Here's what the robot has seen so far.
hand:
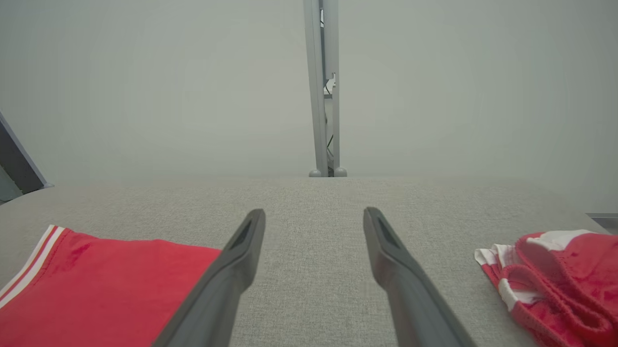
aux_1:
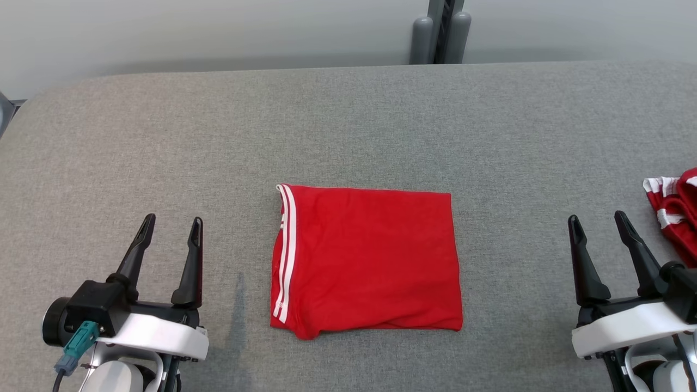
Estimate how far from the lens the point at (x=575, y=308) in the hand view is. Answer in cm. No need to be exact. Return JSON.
{"result_cm": 16}
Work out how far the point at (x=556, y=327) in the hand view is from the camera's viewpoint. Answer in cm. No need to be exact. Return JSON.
{"result_cm": 16}
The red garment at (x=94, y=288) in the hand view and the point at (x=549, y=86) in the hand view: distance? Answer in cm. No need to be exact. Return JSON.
{"result_cm": 93}
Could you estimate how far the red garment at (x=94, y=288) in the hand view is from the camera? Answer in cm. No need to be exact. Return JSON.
{"result_cm": 22}
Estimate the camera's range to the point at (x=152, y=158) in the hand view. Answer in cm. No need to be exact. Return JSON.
{"result_cm": 78}
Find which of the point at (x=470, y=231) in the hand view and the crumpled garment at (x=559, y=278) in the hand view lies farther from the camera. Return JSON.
{"result": "point at (x=470, y=231) in the hand view"}
